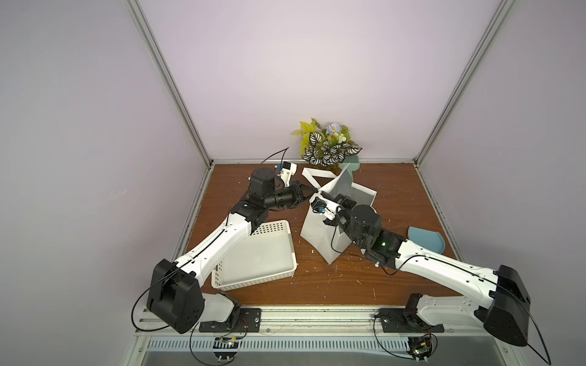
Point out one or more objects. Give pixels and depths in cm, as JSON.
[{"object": "artificial potted plant", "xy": [328, 146], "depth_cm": 94.7}]
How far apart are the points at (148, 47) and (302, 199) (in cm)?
77.6
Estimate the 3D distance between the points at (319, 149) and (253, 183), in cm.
43.5
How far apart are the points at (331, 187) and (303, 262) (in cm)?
33.6
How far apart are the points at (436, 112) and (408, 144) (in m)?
0.20
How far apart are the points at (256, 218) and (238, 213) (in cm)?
4.6
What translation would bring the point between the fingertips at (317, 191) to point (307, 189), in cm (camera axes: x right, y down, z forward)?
-3.4, -0.7, -1.4
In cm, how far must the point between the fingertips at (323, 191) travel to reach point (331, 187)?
6.2
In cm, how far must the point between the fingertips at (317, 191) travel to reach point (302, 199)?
7.8
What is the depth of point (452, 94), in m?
0.95
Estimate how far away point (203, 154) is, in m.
1.19
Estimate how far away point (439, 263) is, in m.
0.47
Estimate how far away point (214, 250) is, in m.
0.48
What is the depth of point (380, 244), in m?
0.55
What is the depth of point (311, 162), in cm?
93.6
